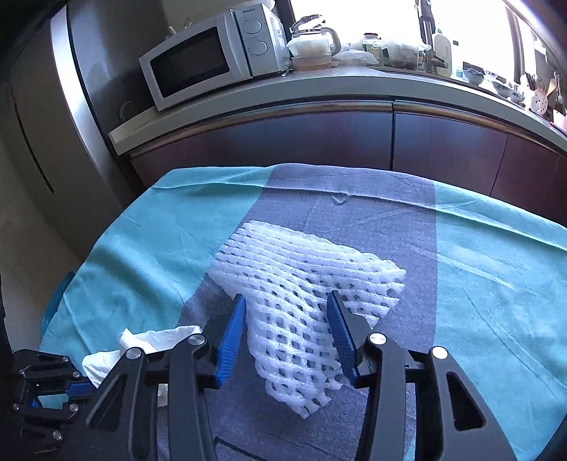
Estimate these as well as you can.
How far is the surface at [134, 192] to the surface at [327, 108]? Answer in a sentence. The Euclidean distance from the surface at [134, 192] to the surface at [327, 108] measures 25.2in.
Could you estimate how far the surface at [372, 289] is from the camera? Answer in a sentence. The surface at [372, 289] is at a depth of 4.9in.
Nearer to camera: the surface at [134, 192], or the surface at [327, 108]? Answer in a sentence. Comparing the surface at [134, 192] and the surface at [327, 108], the smaller distance from the camera belongs to the surface at [327, 108].
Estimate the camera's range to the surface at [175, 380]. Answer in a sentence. From where the picture was taken, the surface at [175, 380] is about 2.0in away.
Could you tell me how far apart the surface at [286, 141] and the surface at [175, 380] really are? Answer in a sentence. Between the surface at [286, 141] and the surface at [175, 380], the distance is 19.5in.
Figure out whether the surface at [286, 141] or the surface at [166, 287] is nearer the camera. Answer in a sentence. Of the surface at [286, 141] and the surface at [166, 287], the one nearer the lens is the surface at [166, 287].
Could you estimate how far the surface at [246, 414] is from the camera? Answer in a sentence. Along the camera's viewing axis, the surface at [246, 414] is 3.9in out.
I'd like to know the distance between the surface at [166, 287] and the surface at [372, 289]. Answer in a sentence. Taking depth into account, the surface at [166, 287] and the surface at [372, 289] are 6.5in apart.
